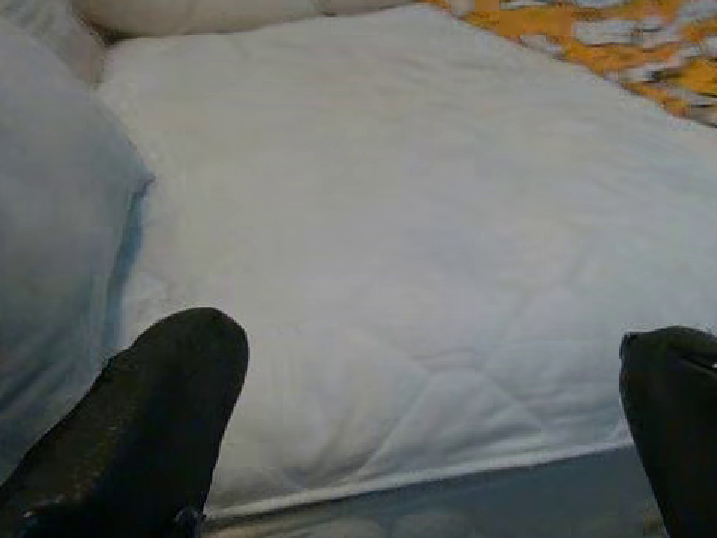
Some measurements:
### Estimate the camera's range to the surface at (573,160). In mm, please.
670 millimetres

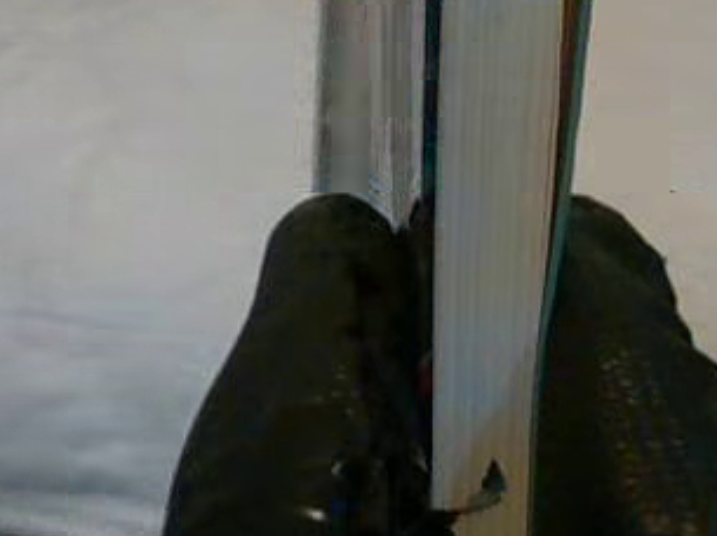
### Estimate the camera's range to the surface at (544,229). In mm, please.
67 millimetres

